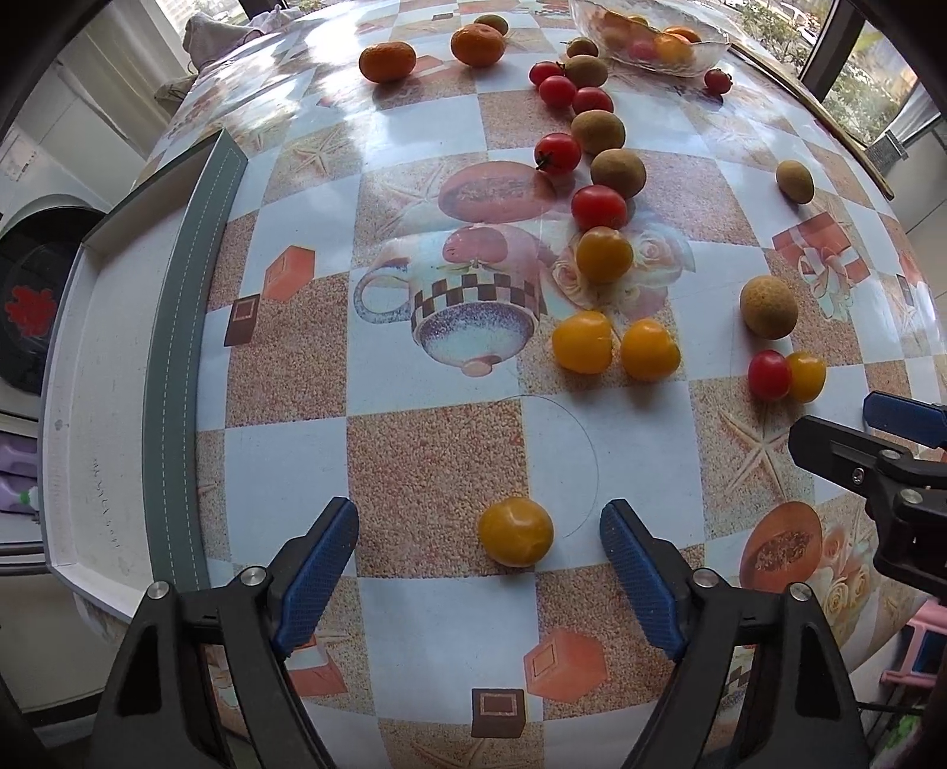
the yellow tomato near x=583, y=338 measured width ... 2.0cm.
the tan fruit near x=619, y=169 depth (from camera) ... 12.0cm.
